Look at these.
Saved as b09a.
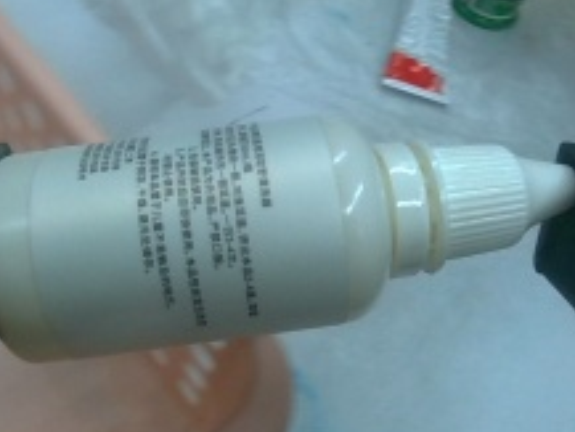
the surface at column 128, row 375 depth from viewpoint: 18.4 cm
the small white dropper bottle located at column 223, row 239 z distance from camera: 6.7 cm
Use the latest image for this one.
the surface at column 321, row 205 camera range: 6.9 cm
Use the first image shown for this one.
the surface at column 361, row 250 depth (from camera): 6.9 cm
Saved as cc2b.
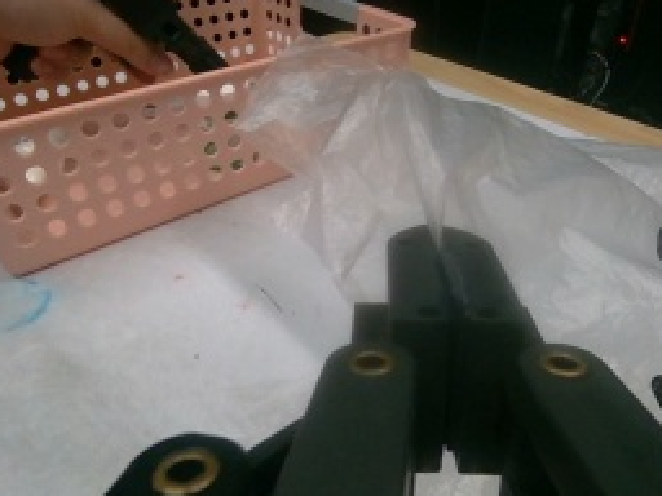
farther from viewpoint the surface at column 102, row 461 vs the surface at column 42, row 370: the surface at column 42, row 370
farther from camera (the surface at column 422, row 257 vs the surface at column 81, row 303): the surface at column 81, row 303
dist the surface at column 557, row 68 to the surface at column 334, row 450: 183.3 cm
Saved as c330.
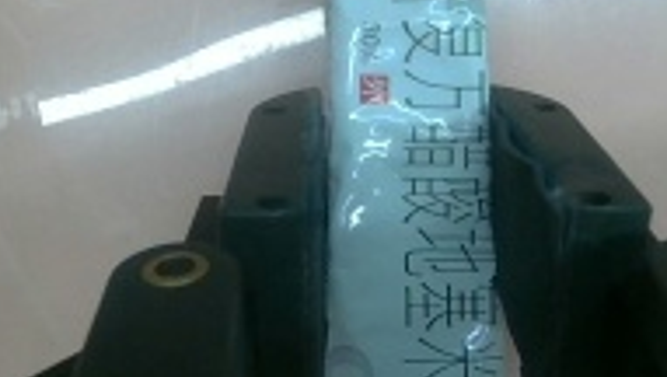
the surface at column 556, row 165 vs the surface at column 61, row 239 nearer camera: the surface at column 556, row 165
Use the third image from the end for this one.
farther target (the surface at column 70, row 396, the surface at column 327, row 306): the surface at column 70, row 396
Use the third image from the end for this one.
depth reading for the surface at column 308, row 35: 28.0 cm
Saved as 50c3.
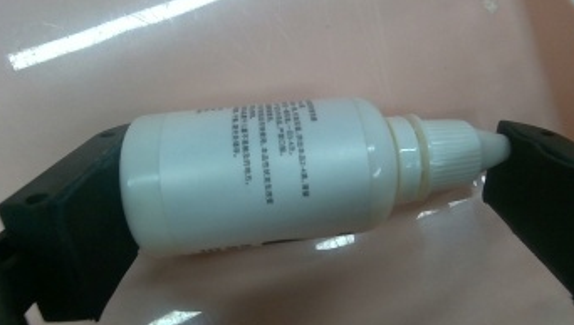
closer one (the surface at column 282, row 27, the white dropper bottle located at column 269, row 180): the white dropper bottle located at column 269, row 180
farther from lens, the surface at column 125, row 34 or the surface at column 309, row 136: the surface at column 125, row 34
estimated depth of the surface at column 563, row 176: 6.5 cm
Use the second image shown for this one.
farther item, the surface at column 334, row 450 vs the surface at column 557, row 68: the surface at column 557, row 68
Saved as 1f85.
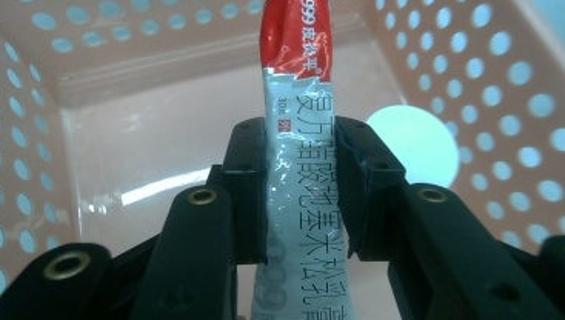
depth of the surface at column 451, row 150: 13.0 cm
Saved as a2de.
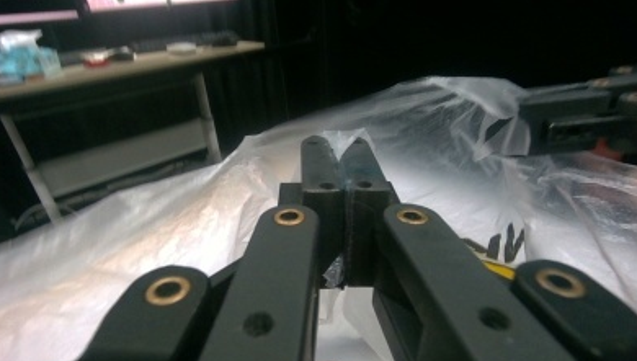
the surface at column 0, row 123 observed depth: 122.0 cm
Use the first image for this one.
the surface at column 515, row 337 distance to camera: 22.4 cm
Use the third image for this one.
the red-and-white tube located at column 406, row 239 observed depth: 9.1 cm
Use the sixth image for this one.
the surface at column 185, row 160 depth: 171.6 cm
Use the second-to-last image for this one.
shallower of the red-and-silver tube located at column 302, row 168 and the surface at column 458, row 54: the red-and-silver tube located at column 302, row 168
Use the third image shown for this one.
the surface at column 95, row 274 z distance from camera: 11.0 cm
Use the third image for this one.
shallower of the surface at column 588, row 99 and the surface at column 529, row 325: the surface at column 529, row 325
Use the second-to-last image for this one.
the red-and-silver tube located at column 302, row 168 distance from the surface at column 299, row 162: 0.2 cm
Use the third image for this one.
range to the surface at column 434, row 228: 9.1 cm
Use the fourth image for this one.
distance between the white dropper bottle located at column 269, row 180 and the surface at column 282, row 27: 4.6 cm
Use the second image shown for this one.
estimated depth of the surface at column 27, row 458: 21.6 cm
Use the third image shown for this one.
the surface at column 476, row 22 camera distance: 9.6 cm
